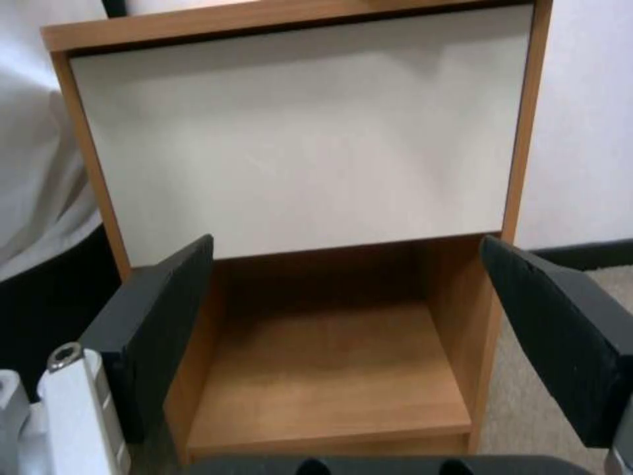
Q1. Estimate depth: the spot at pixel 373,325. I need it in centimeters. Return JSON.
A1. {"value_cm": 54.4}

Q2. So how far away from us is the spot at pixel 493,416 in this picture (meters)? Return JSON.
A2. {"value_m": 0.512}

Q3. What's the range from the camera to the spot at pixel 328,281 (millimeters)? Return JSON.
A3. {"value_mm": 638}

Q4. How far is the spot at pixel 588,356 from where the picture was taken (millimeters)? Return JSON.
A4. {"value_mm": 72}

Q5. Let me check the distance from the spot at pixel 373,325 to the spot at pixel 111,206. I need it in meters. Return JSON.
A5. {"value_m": 0.400}

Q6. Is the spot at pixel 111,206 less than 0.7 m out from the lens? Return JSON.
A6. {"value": true}

